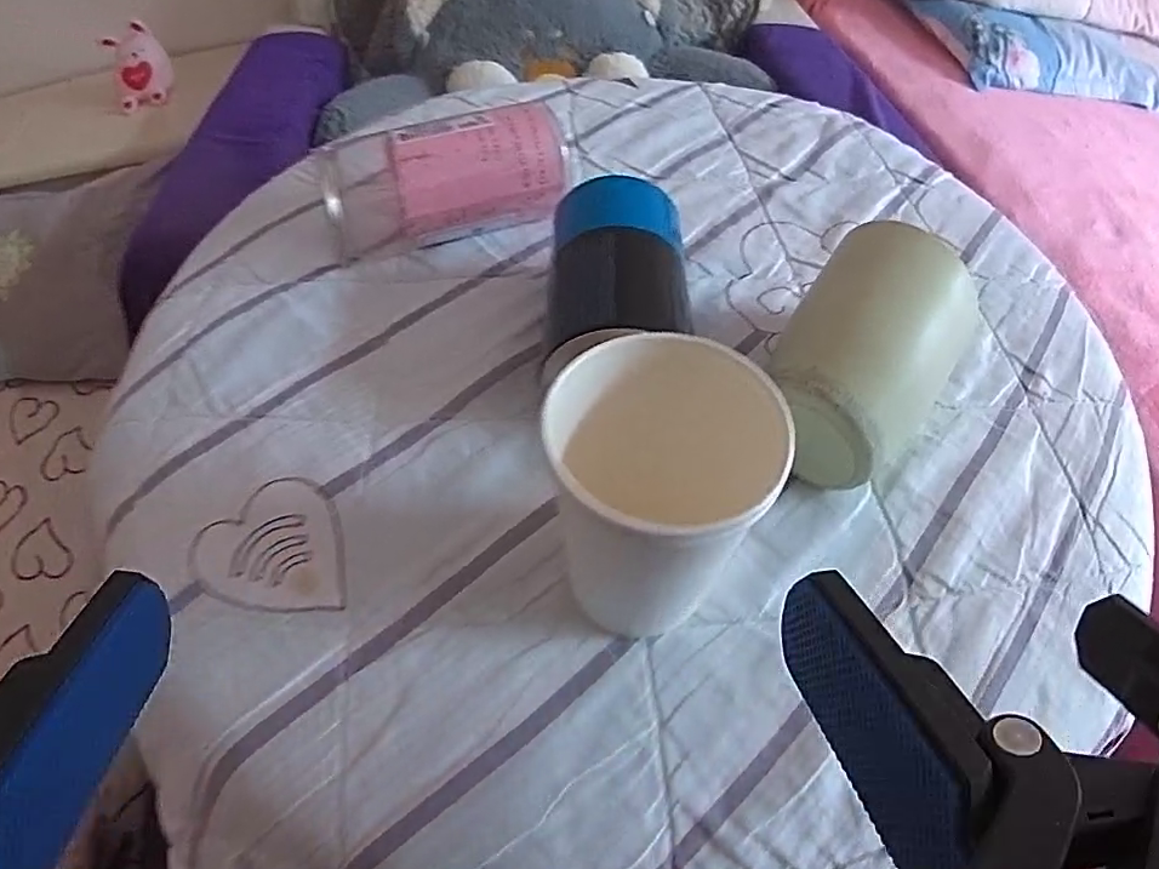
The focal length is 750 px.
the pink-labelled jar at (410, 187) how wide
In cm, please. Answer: 6.4 centimeters
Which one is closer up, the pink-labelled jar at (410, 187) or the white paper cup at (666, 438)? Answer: the white paper cup
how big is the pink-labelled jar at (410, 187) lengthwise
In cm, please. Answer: 13.3 centimeters
